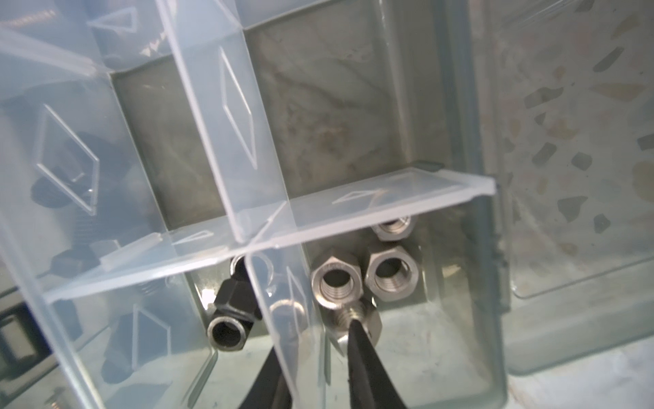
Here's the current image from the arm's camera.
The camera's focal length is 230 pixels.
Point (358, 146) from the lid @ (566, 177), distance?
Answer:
9.8 cm
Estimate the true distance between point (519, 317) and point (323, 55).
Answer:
15.8 cm
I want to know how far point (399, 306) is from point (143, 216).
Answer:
13.3 cm
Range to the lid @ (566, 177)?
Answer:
10.7 cm
